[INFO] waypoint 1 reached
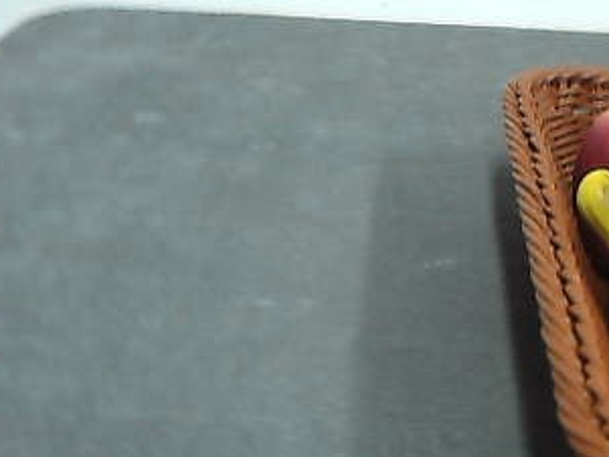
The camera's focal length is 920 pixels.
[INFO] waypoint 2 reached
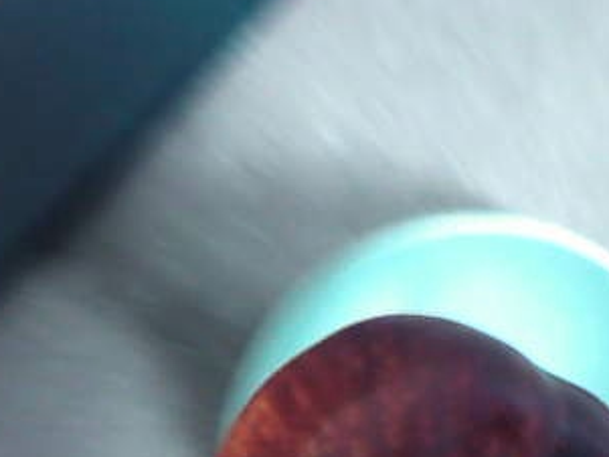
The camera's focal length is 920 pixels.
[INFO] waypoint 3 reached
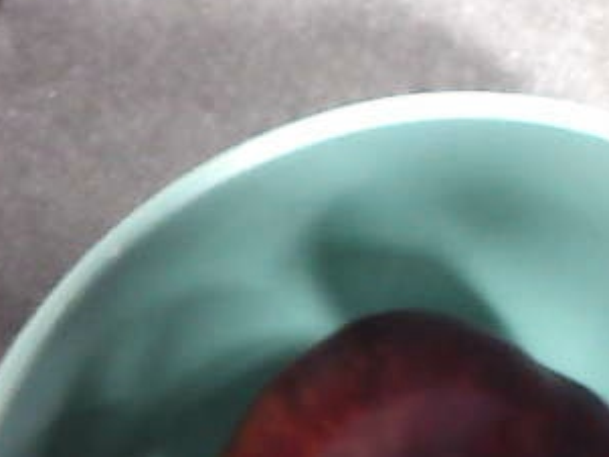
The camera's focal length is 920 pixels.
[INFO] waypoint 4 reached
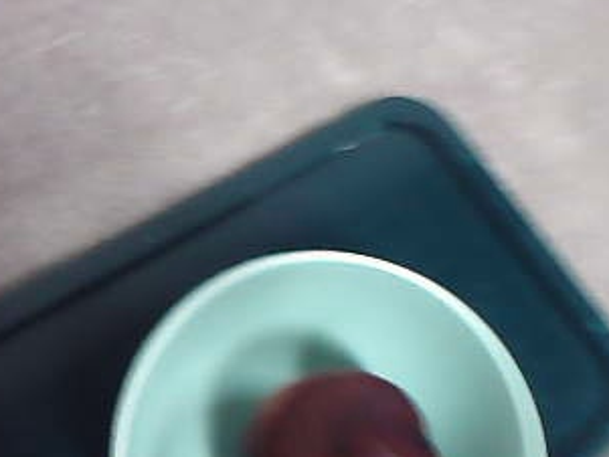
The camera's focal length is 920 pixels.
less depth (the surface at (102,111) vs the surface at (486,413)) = The surface at (486,413)
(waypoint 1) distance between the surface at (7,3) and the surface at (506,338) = 516 mm
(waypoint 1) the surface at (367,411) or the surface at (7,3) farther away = The surface at (7,3)
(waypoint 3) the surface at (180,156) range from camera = 163 mm
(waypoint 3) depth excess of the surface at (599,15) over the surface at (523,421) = 66 mm
